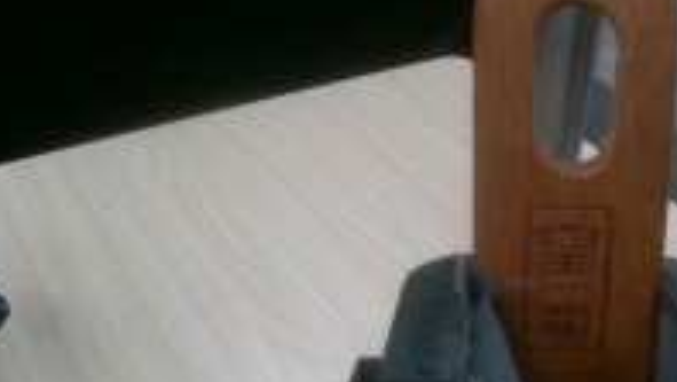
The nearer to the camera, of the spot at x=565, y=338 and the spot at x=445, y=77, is the spot at x=565, y=338.
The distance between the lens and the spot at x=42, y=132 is 1030 mm.
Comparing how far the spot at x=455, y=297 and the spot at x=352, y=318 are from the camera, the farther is the spot at x=352, y=318.
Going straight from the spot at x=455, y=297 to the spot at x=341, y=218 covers 496 mm.
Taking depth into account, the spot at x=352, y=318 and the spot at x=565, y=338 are 415 mm apart.
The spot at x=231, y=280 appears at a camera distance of 534 mm.
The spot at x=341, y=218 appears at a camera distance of 584 mm.
